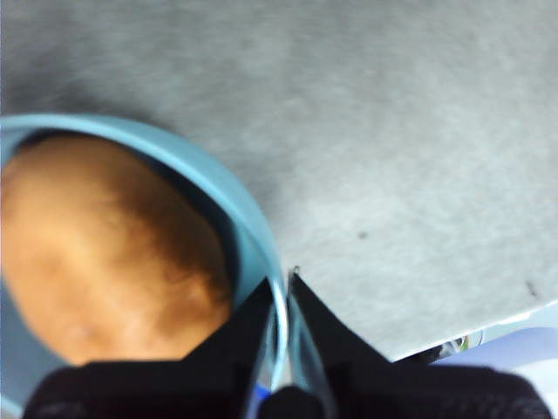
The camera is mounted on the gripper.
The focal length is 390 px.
camera range to the spot at pixel (71,211) (centimetres): 11
camera range to the spot at pixel (466,286) (centimetres): 18
camera range to the spot at pixel (208,404) (centimetres): 5
